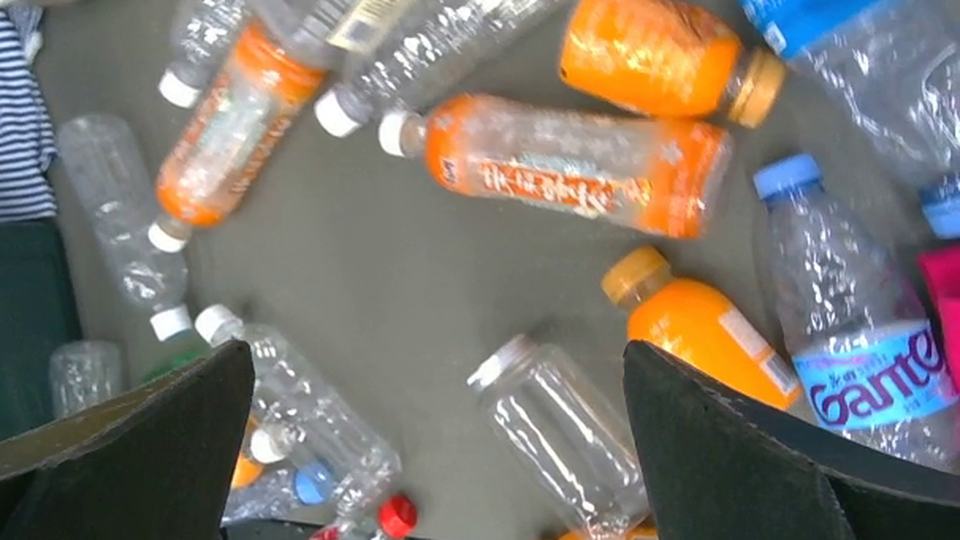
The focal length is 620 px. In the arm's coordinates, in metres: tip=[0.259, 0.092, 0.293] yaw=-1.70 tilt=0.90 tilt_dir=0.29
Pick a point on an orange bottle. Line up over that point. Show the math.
Orange bottle: pixel (648, 53)
Where the gripper would land: (629, 275)
Offset right in the image ~ 0.013 m
Offset up in the image ~ 0.121 m
Image right, in the arm's axes = (cos(yaw), sin(yaw)) = (cos(-1.70), sin(-1.70)) = (-0.129, -0.992)
Image up, in the arm's axes = (-sin(yaw), cos(yaw)) = (0.992, -0.129)
Move = offset right * image right + offset up * image up = 0.013 * (-0.129, -0.992) + 0.121 * (0.992, -0.129) = (0.118, -0.029) m
Goal = tip + move = (0.259, 0.092) + (0.118, -0.029) = (0.377, 0.063) m
Length of the move = sqrt(0.118**2 + (-0.029)**2) = 0.122 m
Lined up to begin with (within 0.02 m)? 0.122 >= 0.02, so no
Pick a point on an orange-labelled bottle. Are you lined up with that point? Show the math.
Orange-labelled bottle: pixel (683, 317)
Where the gripper would land: (629, 275)
Offset right in the image ~ 0.033 m
Offset up in the image ~ -0.021 m
Image right, in the arm's axes = (cos(yaw), sin(yaw)) = (cos(-1.70), sin(-1.70)) = (-0.129, -0.992)
Image up, in the arm's axes = (-sin(yaw), cos(yaw)) = (0.992, -0.129)
Move = offset right * image right + offset up * image up = 0.033 * (-0.129, -0.992) + (-0.021) * (0.992, -0.129) = (-0.025, -0.030) m
Goal = tip + move = (0.259, 0.092) + (-0.025, -0.030) = (0.234, 0.062) m
Length of the move = sqrt((-0.025)**2 + (-0.030)**2) = 0.039 m
Lined up (within 0.02 m)? 0.039 >= 0.02, so no
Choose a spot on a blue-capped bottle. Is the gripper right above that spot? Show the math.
Blue-capped bottle: pixel (870, 365)
Where the gripper would land: (629, 275)
Offset right in the image ~ 0.120 m
Offset up in the image ~ -0.036 m
Image right, in the arm's axes = (cos(yaw), sin(yaw)) = (cos(-1.70), sin(-1.70)) = (-0.129, -0.992)
Image up, in the arm's axes = (-sin(yaw), cos(yaw)) = (0.992, -0.129)
Move = offset right * image right + offset up * image up = 0.120 * (-0.129, -0.992) + (-0.036) * (0.992, -0.129) = (-0.051, -0.114) m
Goal = tip + move = (0.259, 0.092) + (-0.051, -0.114) = (0.208, -0.022) m
Length of the move = sqrt((-0.051)**2 + (-0.114)**2) = 0.125 m
Lined up (within 0.02 m)? 0.125 >= 0.02, so no
